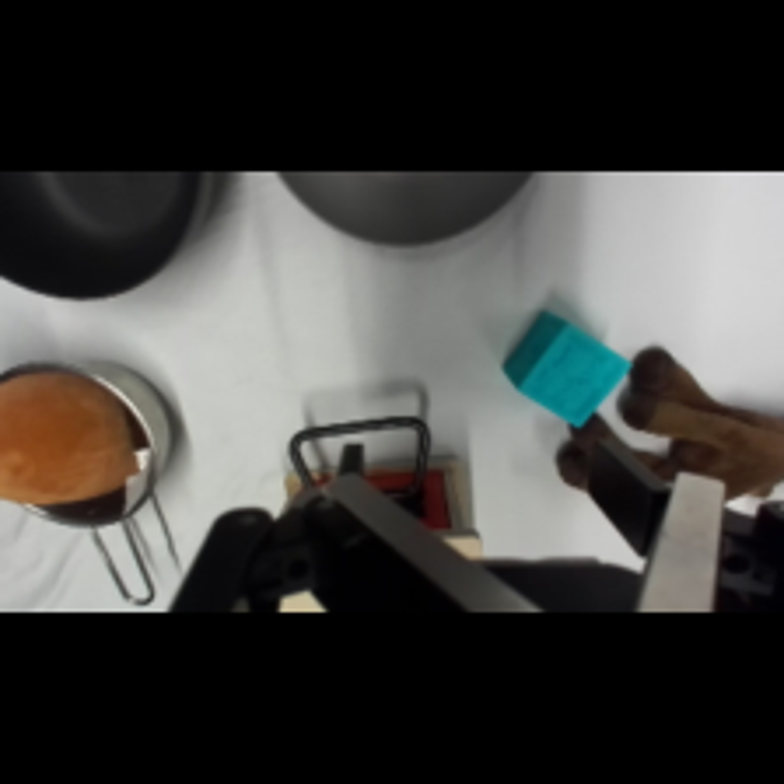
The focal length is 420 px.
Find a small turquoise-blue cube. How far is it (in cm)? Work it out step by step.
Position in the image: (561, 369)
Edges: (524, 342), (608, 398)
Size in the image = √((608 − 524)² + (398 − 342)²) = 101 px
True size ≈ 6.9 cm
Distance = focal length × true size ÷ size in the image = 420 × 6.9 ÷ 101 = 28.7 cm
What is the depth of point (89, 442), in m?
0.289
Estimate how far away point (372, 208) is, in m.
0.284
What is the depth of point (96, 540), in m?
0.380
